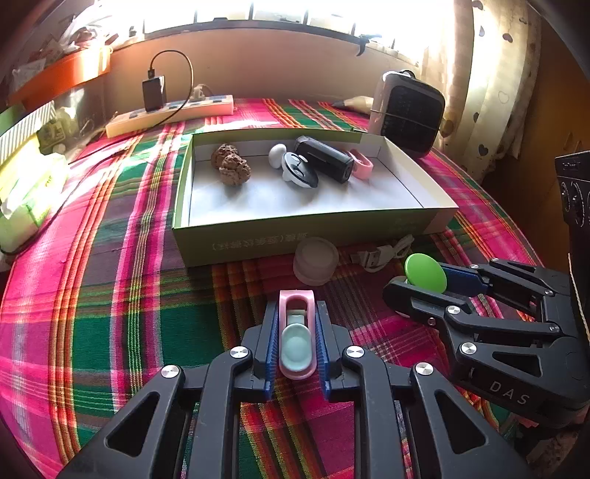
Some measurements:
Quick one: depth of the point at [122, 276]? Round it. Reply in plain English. Along the camera's viewing axis, the point at [122, 276] is 13 cm out.
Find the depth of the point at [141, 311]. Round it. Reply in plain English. From the lens, the point at [141, 311] is about 11 cm away.
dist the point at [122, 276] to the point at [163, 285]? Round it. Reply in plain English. Straight-line distance, the point at [122, 276] to the point at [163, 285]: 4 cm.
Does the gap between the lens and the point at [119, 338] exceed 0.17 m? No.
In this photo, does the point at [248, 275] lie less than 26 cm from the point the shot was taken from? Yes.
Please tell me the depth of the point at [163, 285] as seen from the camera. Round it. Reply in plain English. In this image, the depth of the point at [163, 285] is roughly 13 cm.
